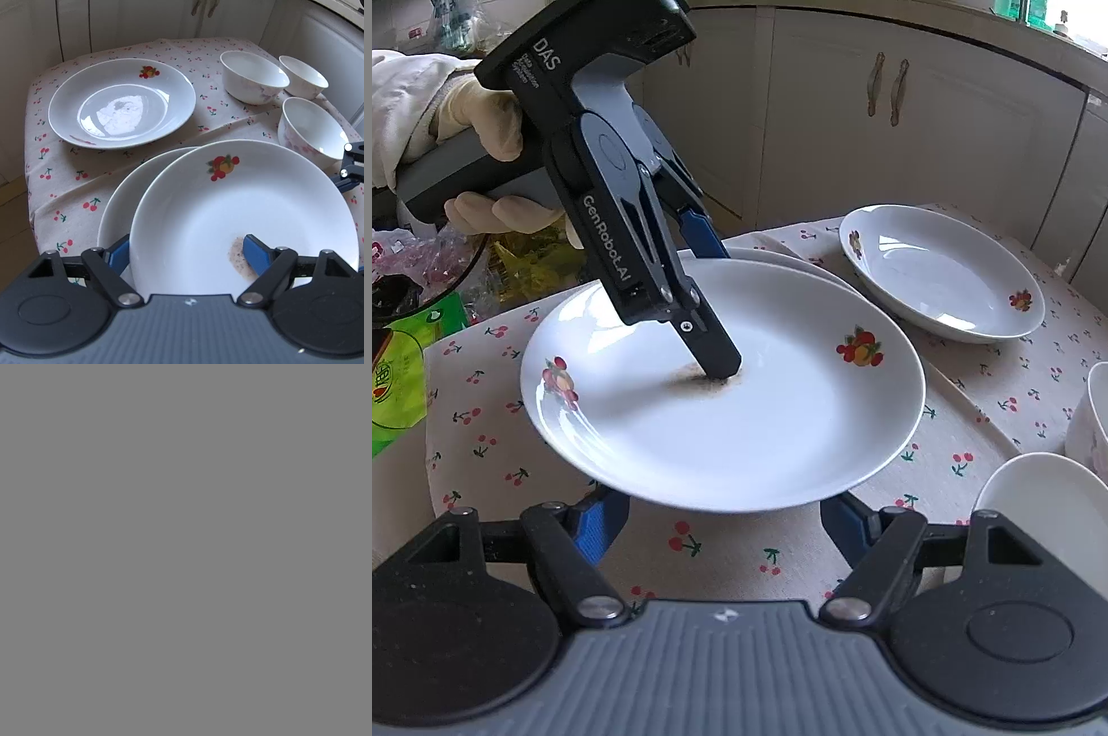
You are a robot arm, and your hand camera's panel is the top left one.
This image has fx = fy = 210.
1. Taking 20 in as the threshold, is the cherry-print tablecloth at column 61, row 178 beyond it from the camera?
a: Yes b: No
b: No
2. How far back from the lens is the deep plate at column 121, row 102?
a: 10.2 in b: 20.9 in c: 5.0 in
a: 10.2 in
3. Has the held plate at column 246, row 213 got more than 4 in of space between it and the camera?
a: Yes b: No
a: Yes
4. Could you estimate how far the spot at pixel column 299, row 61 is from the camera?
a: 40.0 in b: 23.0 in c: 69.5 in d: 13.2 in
d: 13.2 in
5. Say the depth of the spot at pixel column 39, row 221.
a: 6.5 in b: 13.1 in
a: 6.5 in
